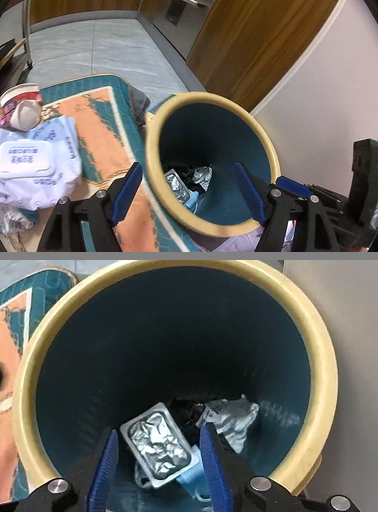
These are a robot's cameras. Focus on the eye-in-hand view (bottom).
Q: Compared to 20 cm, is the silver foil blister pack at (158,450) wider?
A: No
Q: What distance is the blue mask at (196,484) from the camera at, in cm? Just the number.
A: 34.8
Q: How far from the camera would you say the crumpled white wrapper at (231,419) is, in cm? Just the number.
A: 35.1
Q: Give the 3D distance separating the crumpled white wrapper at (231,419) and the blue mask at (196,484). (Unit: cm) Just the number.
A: 10.1
